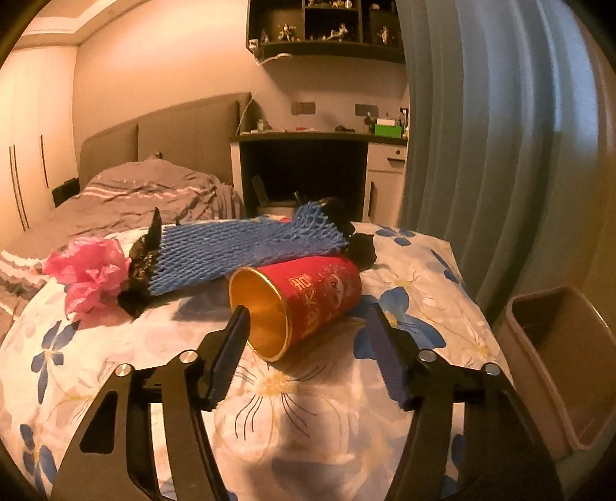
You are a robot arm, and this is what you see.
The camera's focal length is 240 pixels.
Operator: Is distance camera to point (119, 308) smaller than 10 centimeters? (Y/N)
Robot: N.
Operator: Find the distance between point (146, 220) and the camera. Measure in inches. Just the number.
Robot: 32.1
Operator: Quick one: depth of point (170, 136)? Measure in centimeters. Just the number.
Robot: 133.6
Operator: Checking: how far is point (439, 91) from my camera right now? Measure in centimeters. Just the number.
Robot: 66.4
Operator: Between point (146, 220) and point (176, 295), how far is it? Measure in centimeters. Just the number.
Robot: 80.9
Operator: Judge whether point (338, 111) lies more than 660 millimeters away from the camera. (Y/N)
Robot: Y.
